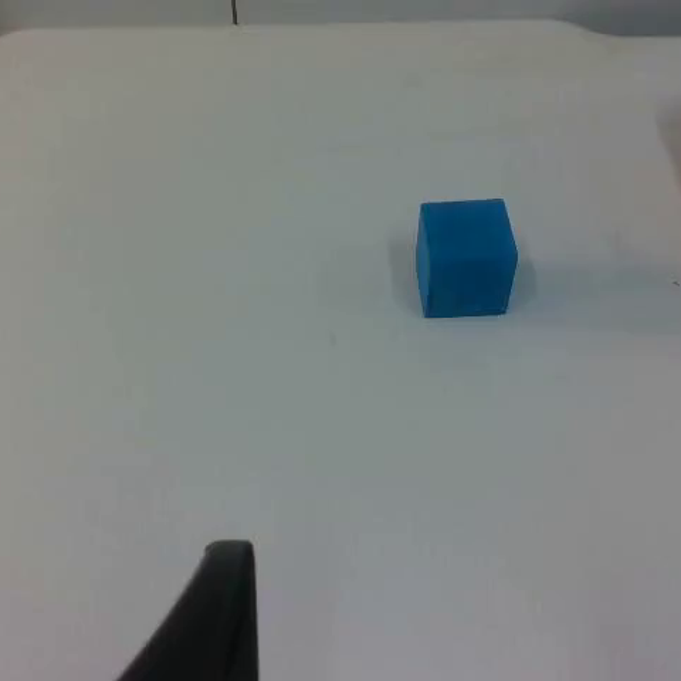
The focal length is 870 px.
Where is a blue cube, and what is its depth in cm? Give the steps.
Position in the image: (464, 244)
Endpoints: (463, 202), (470, 315)
Apparent span = sqrt((470 - 463)^2 + (315 - 202)^2) = 113 px
True span ≈ 6.6 cm
Depth = focal length * true span / apparent span = 870 * 6.6 / 113 = 50.8 cm
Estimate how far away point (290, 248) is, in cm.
56.6
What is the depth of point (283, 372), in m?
0.497
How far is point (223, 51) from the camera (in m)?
0.726
